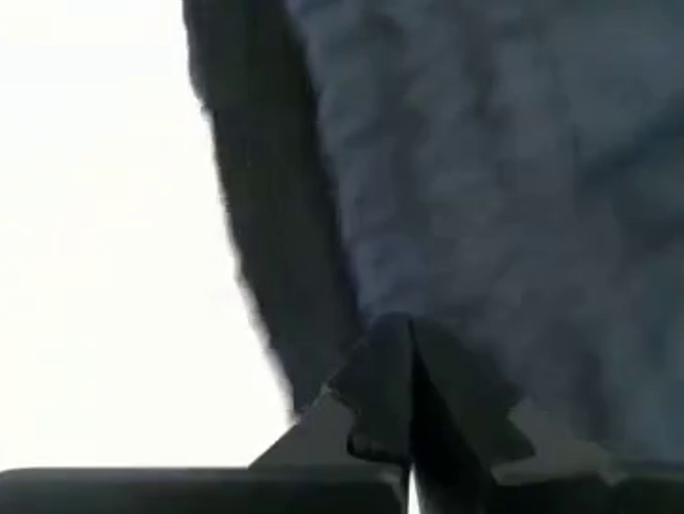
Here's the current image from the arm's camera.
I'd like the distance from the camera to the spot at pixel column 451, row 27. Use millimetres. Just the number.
138

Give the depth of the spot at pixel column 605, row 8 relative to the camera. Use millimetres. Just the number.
135

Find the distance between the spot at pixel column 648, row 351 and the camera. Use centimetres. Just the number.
13.5

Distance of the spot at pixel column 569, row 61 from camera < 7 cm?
no

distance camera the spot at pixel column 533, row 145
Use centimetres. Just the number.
13.5

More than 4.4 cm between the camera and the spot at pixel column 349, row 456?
yes

